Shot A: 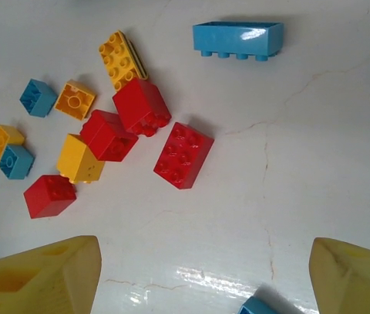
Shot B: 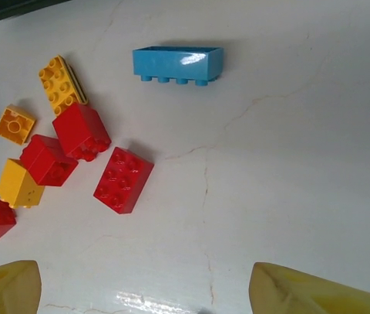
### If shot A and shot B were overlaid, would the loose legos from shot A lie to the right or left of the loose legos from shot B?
right

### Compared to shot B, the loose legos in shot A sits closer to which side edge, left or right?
right

